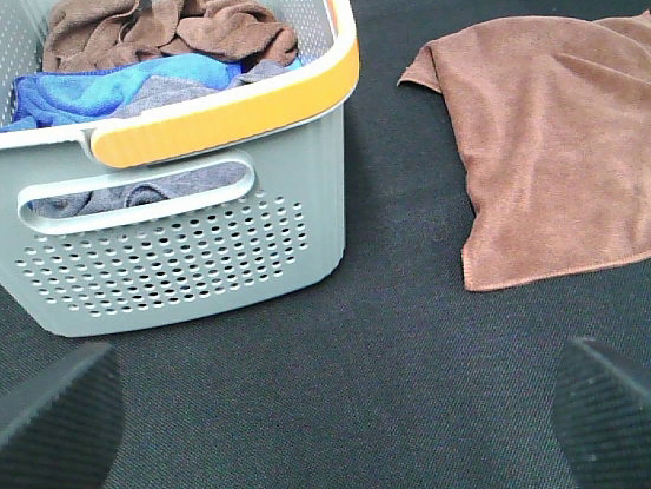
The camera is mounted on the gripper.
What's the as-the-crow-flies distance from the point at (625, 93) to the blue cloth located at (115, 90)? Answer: The distance of the point at (625, 93) from the blue cloth located at (115, 90) is about 46.7 centimeters.
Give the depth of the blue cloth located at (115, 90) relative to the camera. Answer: The distance from the camera to the blue cloth located at (115, 90) is 47.8 centimeters.
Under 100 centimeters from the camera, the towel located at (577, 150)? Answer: yes
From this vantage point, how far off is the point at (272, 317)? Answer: The z-distance from the camera to the point at (272, 317) is 42.7 centimeters.
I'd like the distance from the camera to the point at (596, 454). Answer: In camera coordinates, the point at (596, 454) has a depth of 10.5 centimeters.
